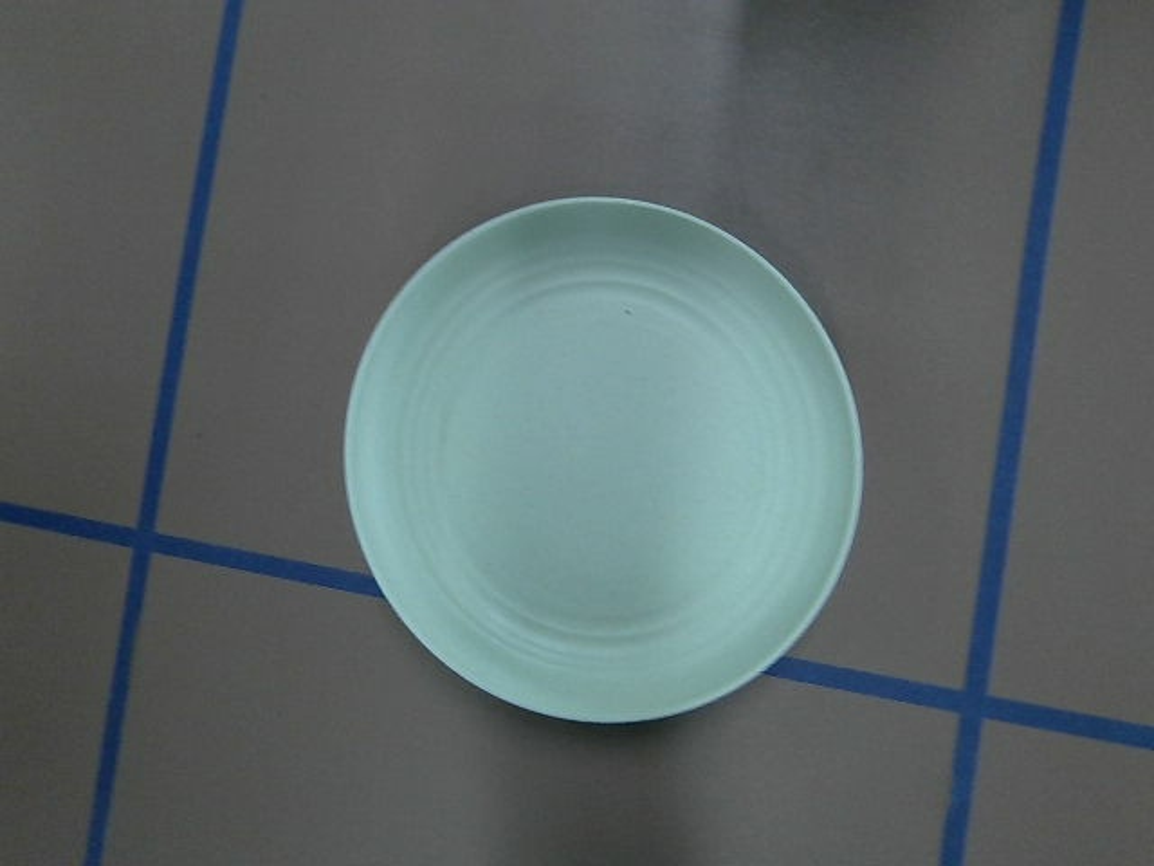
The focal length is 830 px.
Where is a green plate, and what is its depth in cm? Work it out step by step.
Position in the image: (603, 437)
Edge pixels: (603, 199), (603, 720)
Apparent span = 720 - 199 = 521 px
Real span ≈ 23.2 cm
Distance from the camera = focal length × real span / apparent span = 830 × 23.2 / 521 = 37.0 cm
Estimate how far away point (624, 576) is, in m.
0.390
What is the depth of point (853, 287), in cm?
38.6
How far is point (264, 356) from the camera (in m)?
0.422
